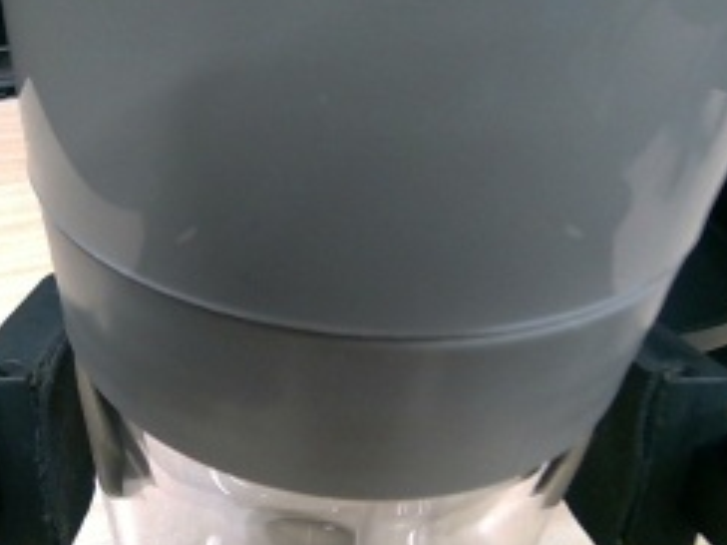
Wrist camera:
Q1. Give the depth of the cup at 372,214 relative to the camera.
A1. 4.7 cm.

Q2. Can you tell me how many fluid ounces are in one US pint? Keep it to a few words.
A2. 16 fluid ounces

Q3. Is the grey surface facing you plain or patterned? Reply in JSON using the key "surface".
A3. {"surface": "plain"}

Q4. I'm checking: pixel 115,414 further than 17 cm from the camera? (Y/N)
A4. N.

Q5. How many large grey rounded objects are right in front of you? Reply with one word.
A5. One

Q6. which one is more distant pixel 183,507 or pixel 19,235
A6. Pixel 19,235.

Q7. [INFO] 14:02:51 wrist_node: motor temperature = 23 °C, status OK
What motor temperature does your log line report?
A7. 23 °C

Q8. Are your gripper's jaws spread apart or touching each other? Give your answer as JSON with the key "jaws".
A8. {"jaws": "spread apart"}

